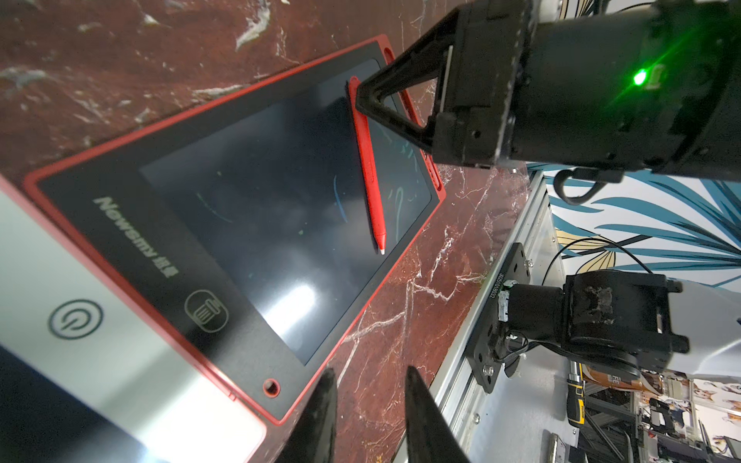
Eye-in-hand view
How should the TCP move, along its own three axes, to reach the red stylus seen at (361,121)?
Left by 0.6 cm, then up by 7.0 cm, then forward by 13.5 cm.
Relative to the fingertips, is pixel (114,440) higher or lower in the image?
Lower.
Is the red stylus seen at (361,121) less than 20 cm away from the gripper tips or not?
Yes.
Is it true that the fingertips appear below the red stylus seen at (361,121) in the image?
Yes.
